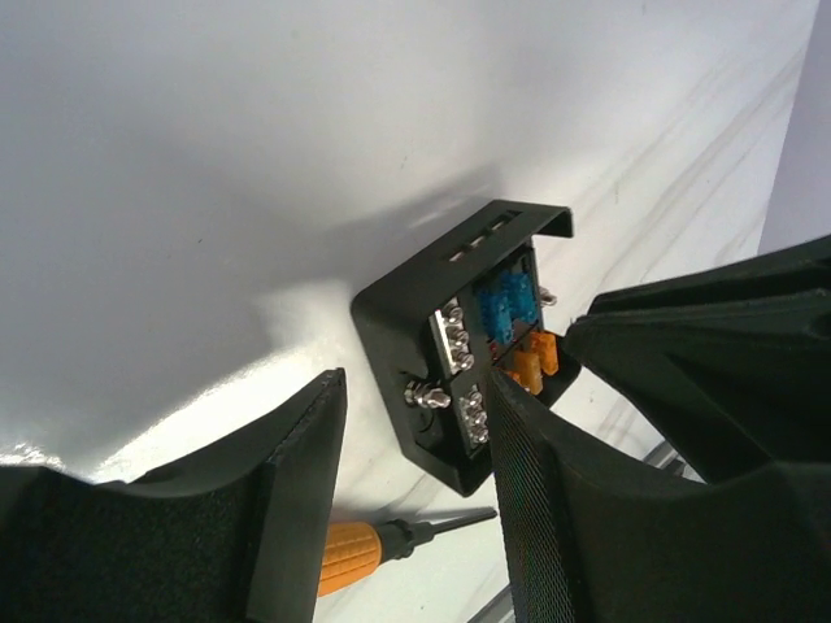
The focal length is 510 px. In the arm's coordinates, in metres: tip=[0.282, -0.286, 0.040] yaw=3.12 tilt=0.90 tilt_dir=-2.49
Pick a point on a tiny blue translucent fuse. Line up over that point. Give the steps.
Tiny blue translucent fuse: at (517, 288)
Where the gripper would land: (331, 343)
Error right in the picture ≈ 0.059 m
Error up in the picture ≈ 0.013 m
Picture right, in the arm's axes = (cos(yaw), sin(yaw)) = (cos(3.12), sin(3.12)) = (-1.000, 0.022)
Picture up, in the arm's axes = (-sin(yaw), cos(yaw)) = (-0.022, -1.000)
Move = error right × picture right + error up × picture up = 0.059 × (-1.000, 0.022) + 0.013 × (-0.022, -1.000) = (-0.059, -0.012) m
New position = tip + move = (0.282, -0.286) + (-0.059, -0.012) = (0.223, -0.298) m
Length of the move = √((-0.059)² + (-0.012)²) = 0.060 m
Already lined up (within 0.02 m)? 0.060 ≥ 0.02, so no
